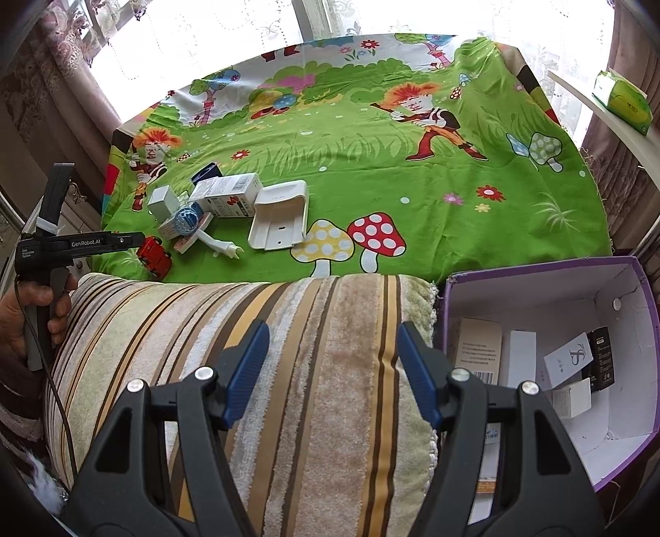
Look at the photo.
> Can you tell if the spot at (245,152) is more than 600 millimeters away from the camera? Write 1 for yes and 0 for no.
0
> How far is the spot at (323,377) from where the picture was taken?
115 millimeters.
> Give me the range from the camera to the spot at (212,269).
270 millimeters.
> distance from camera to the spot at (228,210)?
300 millimeters.
